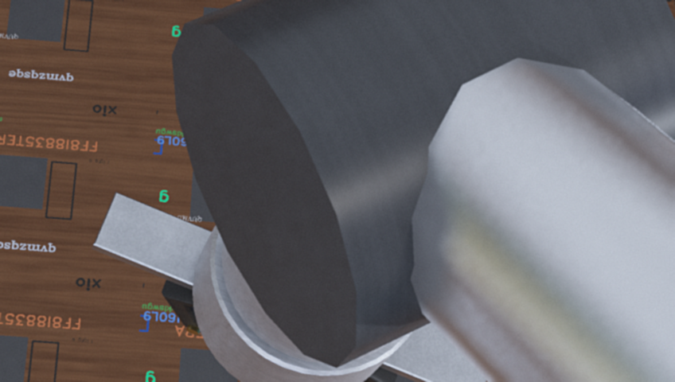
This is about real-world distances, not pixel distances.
Point x=457, y=279 lies at a distance from point x=246, y=289 of about 16 centimeters.
Seen from the camera, point x=595, y=139 lies at a depth of 47 centimeters.
Comparing point x=21, y=160 with point x=304, y=219, the nearer to the camera is point x=304, y=219.
Point x=191, y=184 sits 225 centimeters from the camera.
Looking through the camera, point x=246, y=289 is about 63 centimeters away.
The segment joining point x=304, y=219 and point x=595, y=139 has a length of 7 centimeters.
